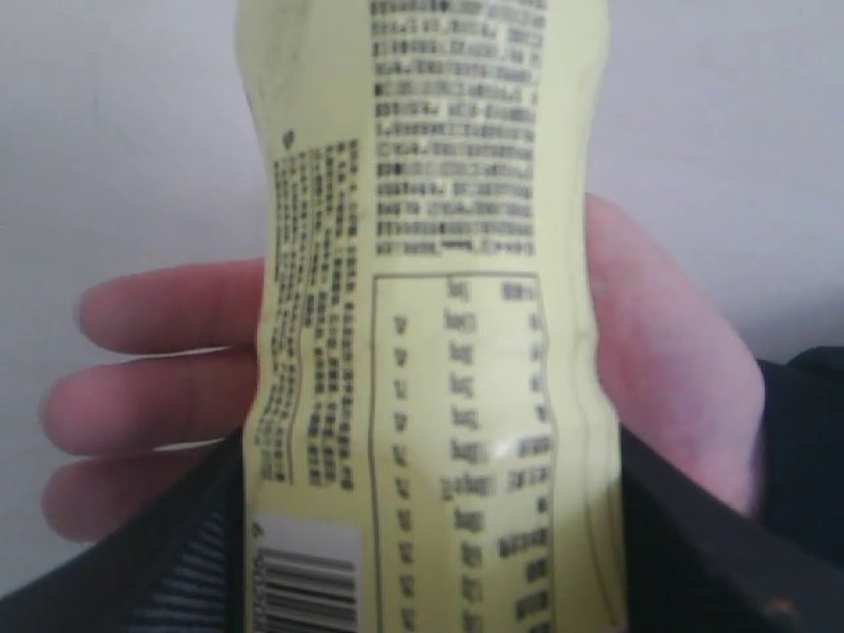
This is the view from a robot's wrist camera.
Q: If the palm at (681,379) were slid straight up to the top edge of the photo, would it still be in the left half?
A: no
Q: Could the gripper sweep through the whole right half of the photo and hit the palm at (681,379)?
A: yes
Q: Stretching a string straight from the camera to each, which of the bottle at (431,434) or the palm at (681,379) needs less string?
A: the bottle
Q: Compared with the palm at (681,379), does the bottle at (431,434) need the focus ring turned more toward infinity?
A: no
